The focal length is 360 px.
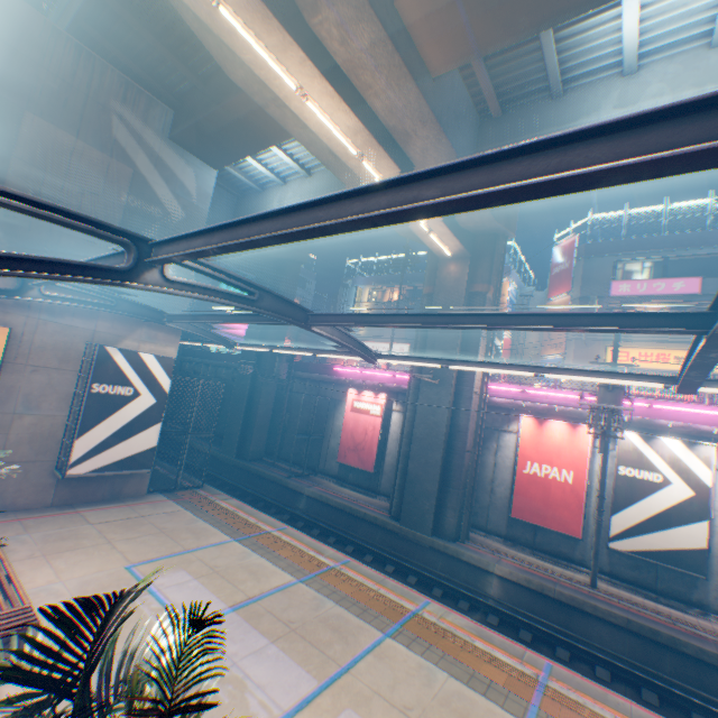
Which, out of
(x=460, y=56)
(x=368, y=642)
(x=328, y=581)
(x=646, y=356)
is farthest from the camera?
(x=646, y=356)

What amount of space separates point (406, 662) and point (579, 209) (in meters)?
51.0

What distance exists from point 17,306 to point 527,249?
196 feet

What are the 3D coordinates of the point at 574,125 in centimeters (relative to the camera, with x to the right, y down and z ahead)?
(629, -681, 1045)

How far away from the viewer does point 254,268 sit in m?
23.8

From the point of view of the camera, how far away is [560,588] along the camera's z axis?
12266mm

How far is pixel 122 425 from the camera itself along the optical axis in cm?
1267

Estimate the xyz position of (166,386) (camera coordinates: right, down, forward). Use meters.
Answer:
(-7.39, 1.06, 13.78)

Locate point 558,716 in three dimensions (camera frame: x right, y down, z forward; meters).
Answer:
(3.74, 6.72, 6.75)

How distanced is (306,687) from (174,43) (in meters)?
17.8

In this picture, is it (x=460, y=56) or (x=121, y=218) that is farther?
(x=121, y=218)

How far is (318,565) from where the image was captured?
1095 cm

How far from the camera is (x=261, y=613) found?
8.26 metres

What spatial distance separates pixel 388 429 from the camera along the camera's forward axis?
20.3m

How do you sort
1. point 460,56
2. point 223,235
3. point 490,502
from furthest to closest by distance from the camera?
point 490,502 → point 460,56 → point 223,235

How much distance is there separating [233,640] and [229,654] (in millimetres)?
403

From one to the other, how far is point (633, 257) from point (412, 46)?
76.3 feet

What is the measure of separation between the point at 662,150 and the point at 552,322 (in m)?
3.76

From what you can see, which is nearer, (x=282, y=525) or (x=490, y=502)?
(x=282, y=525)

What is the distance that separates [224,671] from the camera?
6469 mm

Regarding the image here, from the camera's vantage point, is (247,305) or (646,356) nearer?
(247,305)

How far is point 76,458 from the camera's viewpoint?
11.7m

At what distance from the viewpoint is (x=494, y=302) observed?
16141 millimetres
